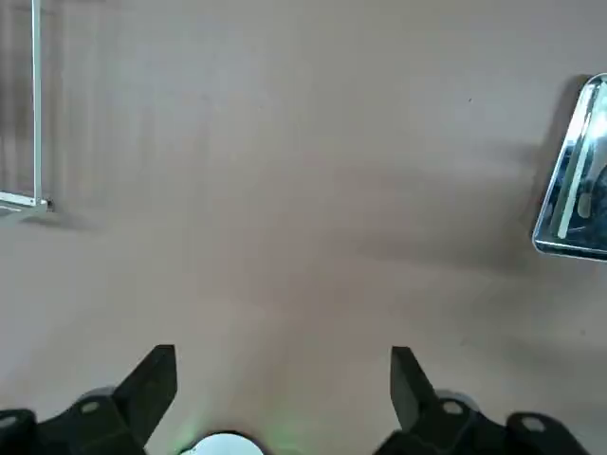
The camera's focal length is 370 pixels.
- the surface at (20, 71) observed depth: 51.3 cm
- estimated depth of the surface at (553, 204): 56.1 cm
- the surface at (395, 31) camera depth: 50.1 cm
- the surface at (74, 228) distance from lens: 57.9 cm
- estimated depth of the surface at (395, 74): 51.6 cm
- depth to the surface at (146, 209): 57.0 cm
